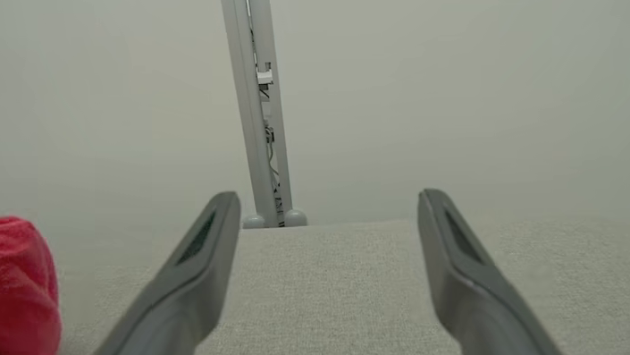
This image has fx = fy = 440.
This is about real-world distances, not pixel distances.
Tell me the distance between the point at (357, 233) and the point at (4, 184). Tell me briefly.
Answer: Around 65 centimetres.
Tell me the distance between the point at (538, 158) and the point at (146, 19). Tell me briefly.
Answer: Around 67 centimetres.
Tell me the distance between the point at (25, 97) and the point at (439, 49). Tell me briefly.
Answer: Around 66 centimetres.
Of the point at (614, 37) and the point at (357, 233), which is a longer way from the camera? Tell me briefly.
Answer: Farther: the point at (614, 37)
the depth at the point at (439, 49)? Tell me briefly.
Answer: 66 centimetres, roughly.
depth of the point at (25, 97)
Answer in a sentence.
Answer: The depth is 69 centimetres.
